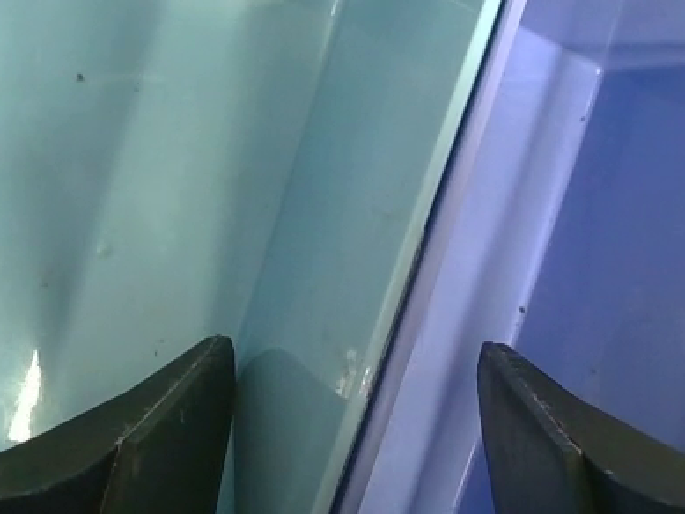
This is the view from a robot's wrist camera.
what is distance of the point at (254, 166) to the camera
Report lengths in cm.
About 15.8 cm
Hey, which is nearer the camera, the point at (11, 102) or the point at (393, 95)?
The point at (393, 95)
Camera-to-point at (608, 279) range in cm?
About 16.5 cm
